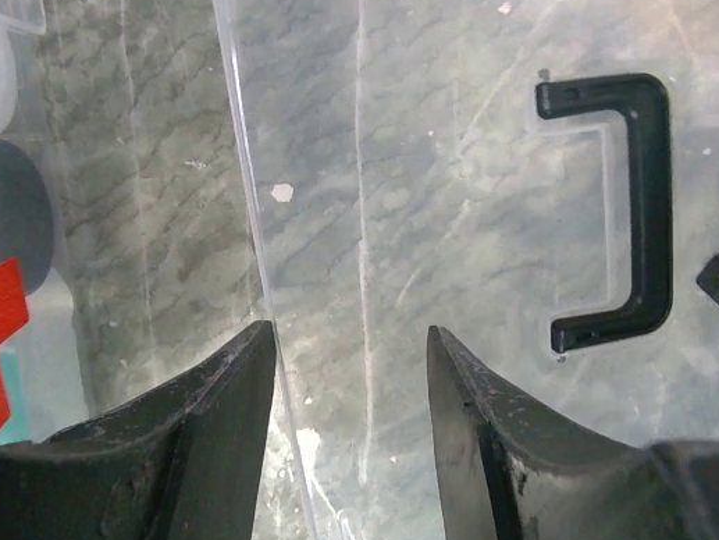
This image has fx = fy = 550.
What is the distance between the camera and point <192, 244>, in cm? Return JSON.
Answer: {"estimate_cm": 19.0}
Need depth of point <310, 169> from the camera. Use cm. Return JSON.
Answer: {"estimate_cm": 18.8}
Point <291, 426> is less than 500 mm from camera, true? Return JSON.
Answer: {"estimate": true}
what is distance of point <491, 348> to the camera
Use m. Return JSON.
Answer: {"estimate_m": 0.213}
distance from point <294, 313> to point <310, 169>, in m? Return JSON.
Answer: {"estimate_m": 0.053}
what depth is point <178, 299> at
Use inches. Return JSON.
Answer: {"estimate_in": 7.7}
